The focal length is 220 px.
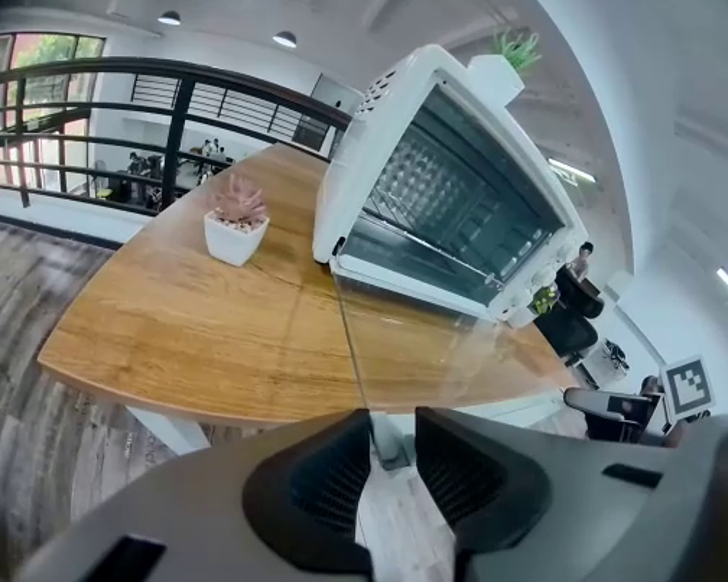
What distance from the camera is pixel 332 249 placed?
25.5 cm

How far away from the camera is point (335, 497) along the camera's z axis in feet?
0.212

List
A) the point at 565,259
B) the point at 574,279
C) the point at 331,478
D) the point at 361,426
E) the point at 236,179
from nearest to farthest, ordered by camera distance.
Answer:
1. the point at 331,478
2. the point at 361,426
3. the point at 236,179
4. the point at 565,259
5. the point at 574,279

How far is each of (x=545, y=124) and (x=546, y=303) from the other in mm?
4942

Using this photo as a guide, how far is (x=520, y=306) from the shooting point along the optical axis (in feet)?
1.236

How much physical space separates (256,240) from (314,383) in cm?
15.9

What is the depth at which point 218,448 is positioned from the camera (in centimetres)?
5.8

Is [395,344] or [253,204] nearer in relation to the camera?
[253,204]

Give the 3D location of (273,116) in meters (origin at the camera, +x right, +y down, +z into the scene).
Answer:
(-2.168, -4.044, 4.230)

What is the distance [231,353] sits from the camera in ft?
0.505

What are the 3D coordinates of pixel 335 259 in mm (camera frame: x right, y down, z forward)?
(-34, -38, 263)

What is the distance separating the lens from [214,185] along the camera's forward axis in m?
0.322

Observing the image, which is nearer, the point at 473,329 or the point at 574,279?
the point at 473,329

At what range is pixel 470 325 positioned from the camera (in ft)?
1.227

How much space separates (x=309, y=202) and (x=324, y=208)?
0.198 m

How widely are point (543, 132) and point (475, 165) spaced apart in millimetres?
5102

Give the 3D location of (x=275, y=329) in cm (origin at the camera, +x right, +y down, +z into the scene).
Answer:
(-8.0, 3.4, 18.9)

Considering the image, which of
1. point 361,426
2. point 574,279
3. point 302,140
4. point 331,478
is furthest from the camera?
point 302,140

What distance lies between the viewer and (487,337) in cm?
37.5

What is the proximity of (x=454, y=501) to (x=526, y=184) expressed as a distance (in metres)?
0.358

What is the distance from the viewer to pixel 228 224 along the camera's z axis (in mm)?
192

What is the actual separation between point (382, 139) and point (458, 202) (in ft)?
1.242

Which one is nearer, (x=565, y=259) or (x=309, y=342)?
(x=309, y=342)
